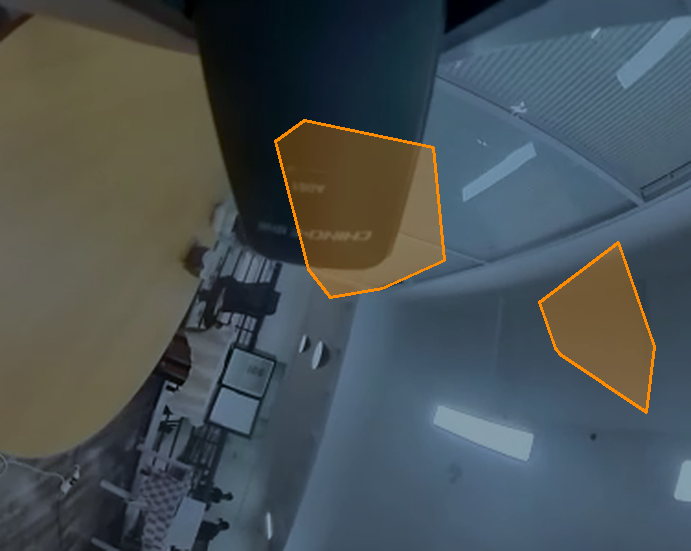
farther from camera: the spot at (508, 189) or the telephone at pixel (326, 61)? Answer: spot at (508, 189)
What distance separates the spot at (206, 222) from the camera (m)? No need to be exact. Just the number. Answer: 0.81
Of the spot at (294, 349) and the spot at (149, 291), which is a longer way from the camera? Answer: spot at (294, 349)
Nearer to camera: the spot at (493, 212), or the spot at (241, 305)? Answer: spot at (493, 212)
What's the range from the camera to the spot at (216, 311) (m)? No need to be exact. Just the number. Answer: 3.02
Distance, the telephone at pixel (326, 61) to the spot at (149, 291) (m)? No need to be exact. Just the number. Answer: 0.69
